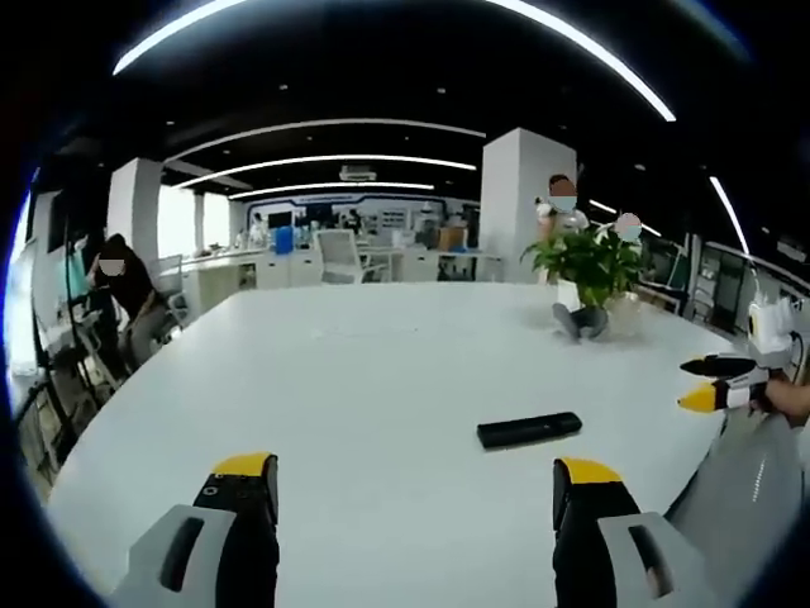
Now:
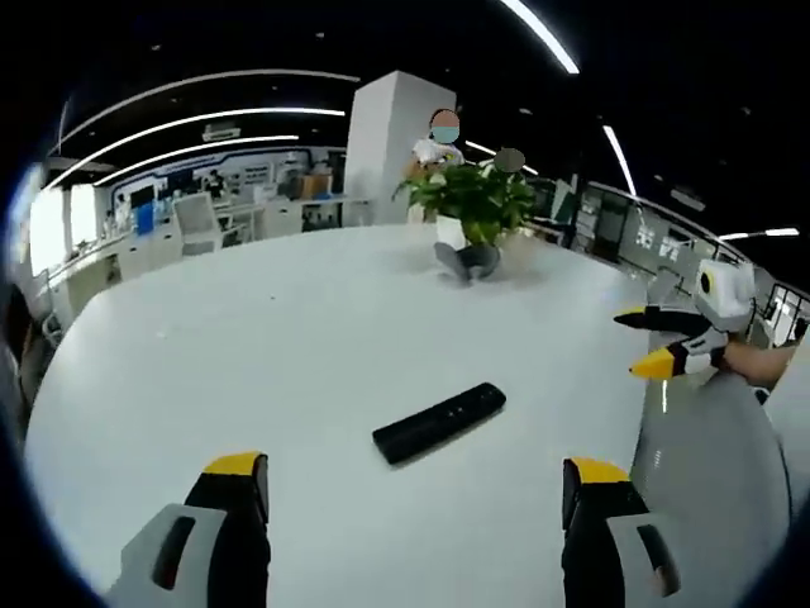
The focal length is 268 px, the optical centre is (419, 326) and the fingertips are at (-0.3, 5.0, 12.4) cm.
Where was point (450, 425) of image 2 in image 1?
[535, 433]
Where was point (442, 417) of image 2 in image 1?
[531, 427]
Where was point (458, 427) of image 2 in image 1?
[541, 436]
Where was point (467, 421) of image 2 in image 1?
[549, 433]
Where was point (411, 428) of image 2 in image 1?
[506, 429]
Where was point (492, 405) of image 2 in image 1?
[571, 428]
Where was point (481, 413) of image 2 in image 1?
[561, 431]
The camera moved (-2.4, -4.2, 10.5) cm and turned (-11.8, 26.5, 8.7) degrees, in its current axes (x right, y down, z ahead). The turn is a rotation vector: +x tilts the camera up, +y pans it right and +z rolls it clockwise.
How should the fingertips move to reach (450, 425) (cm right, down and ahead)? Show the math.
In image 1: (535, 433)
Lens distortion: too large to triangulate
Estimated depth ≈ 24.9 cm
Right of the camera ≈ 3.0 cm
Down from the camera ≈ 9.7 cm
Offset = (right, down, depth) − fingertips = (3.0, 9.7, 24.9) − (-0.3, 5.0, 12.4) = (3.3, 4.7, 12.5) cm
Would closing now pinch that exact spot? no
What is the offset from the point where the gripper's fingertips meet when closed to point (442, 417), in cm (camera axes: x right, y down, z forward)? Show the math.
In image 1: (531, 427)
Lens distortion: too large to triangulate
Estimated depth ≈ 25.4 cm
Right of the camera ≈ 2.3 cm
Down from the camera ≈ 9.0 cm
Offset = (right, down, depth) − fingertips = (2.3, 9.0, 25.4) − (-0.3, 5.0, 12.4) = (2.6, 4.0, 13.0) cm
Would closing now pinch that exact spot? no
